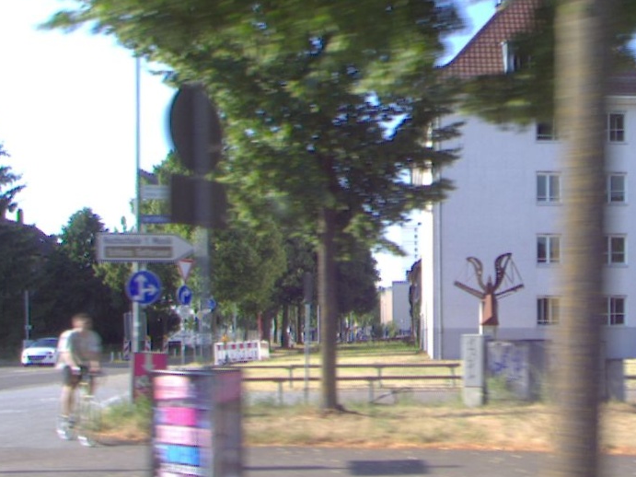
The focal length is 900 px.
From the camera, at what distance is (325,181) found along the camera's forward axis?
16098mm

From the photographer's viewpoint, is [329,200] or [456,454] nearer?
[456,454]

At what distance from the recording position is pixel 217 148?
6752mm

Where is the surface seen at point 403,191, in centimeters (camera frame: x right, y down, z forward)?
(146, -76, 1525)

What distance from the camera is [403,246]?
1510 cm

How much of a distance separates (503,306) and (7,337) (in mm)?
37261

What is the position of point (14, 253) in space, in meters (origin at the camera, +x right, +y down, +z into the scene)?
(-19.39, 1.18, 64.00)

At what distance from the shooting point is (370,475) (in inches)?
364

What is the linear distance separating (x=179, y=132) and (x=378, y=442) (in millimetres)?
6364

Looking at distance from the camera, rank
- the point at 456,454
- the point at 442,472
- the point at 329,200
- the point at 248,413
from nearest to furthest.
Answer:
the point at 248,413 < the point at 442,472 < the point at 456,454 < the point at 329,200

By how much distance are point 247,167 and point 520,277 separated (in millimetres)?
27800

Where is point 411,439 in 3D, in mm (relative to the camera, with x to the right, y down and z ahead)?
(1217, 2494, 11553)

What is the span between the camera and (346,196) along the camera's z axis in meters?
15.6

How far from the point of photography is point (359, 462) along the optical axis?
9.99 meters

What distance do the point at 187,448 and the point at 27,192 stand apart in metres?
63.7

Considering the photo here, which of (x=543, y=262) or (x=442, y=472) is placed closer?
(x=442, y=472)

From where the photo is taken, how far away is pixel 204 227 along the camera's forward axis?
6493 millimetres

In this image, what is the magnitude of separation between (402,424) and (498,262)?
2503 centimetres

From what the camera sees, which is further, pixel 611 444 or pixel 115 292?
pixel 115 292

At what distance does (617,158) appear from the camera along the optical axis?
4.45 meters

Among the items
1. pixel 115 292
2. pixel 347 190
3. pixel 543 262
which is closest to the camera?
pixel 347 190

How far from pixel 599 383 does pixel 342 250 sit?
1355 centimetres

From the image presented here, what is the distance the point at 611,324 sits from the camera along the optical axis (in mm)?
4302
